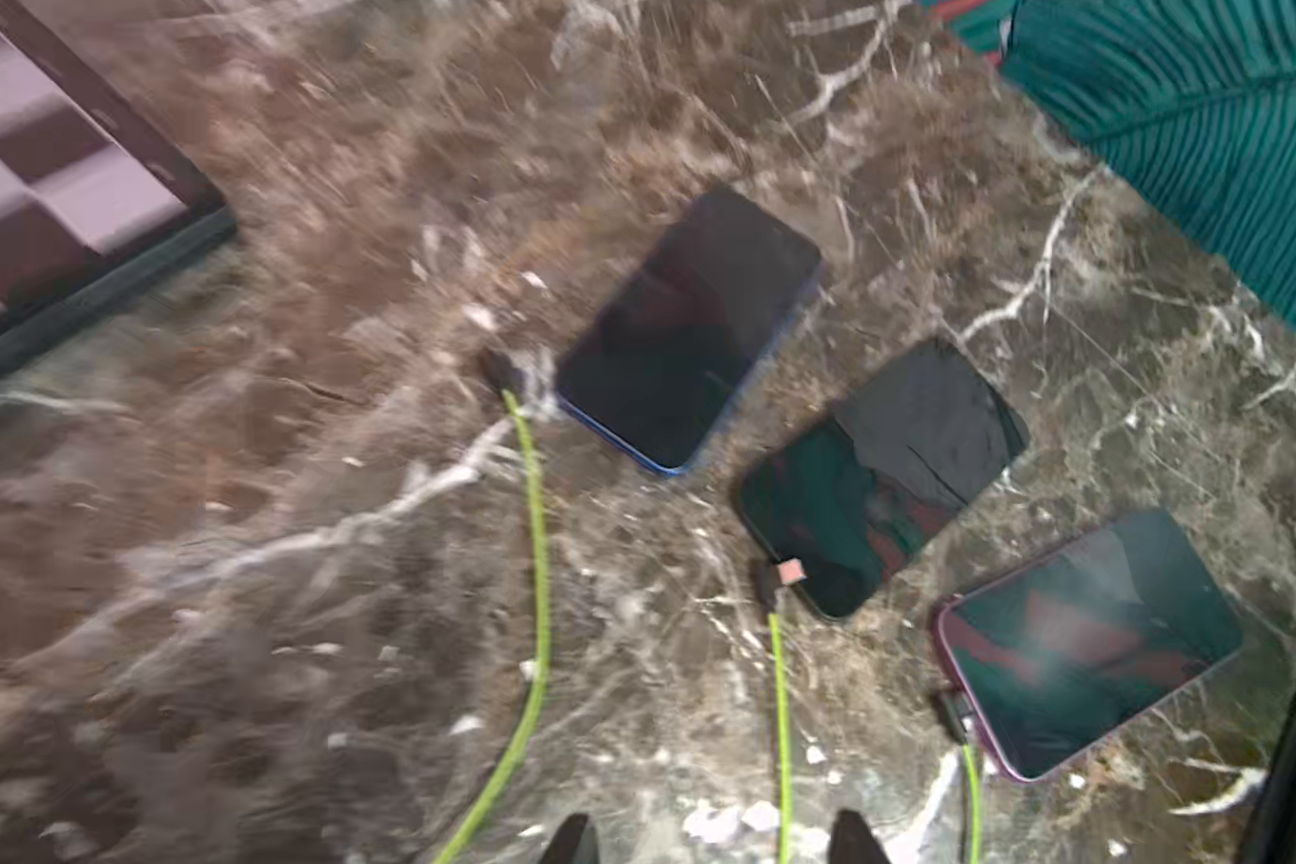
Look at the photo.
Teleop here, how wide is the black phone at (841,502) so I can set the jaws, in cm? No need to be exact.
7
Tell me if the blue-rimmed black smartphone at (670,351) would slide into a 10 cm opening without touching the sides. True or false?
True.
